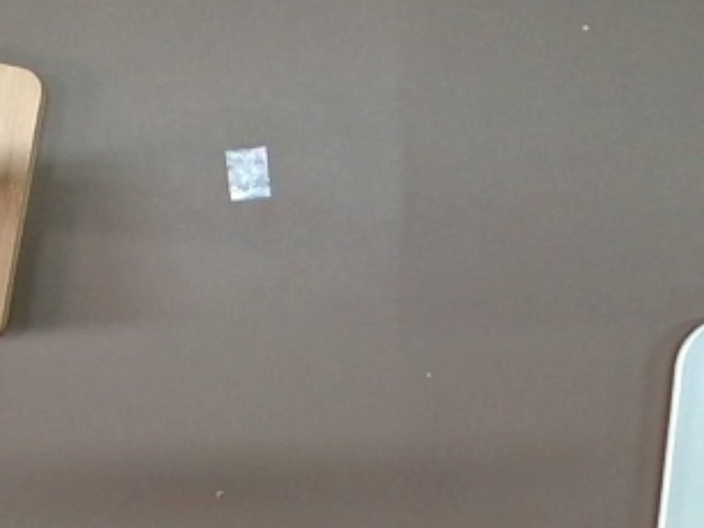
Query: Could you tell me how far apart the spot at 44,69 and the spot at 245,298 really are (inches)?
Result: Around 7.0 inches
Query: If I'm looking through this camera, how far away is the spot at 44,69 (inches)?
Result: Around 20.5 inches
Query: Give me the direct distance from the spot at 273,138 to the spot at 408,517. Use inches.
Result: Around 9.6 inches
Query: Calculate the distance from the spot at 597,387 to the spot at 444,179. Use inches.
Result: Around 6.2 inches
